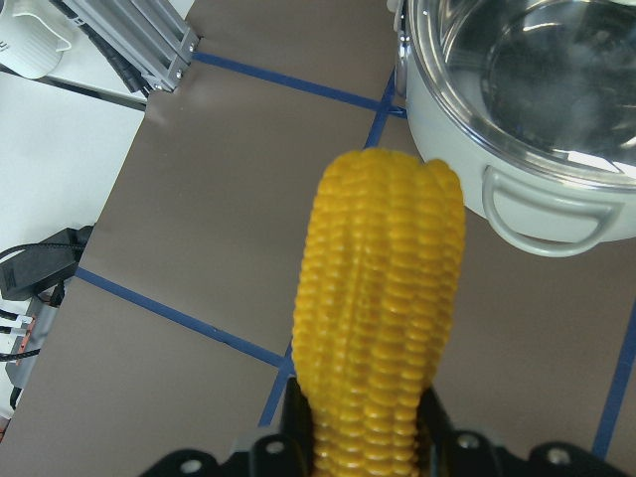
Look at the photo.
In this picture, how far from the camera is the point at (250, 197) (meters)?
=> 0.432 m
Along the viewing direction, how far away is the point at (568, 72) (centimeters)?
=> 35.5 cm
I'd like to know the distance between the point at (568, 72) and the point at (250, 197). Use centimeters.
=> 28.4 cm
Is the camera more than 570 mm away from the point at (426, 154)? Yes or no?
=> no
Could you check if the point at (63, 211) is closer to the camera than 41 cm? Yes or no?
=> no
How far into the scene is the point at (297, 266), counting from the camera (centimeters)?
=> 40.8 cm
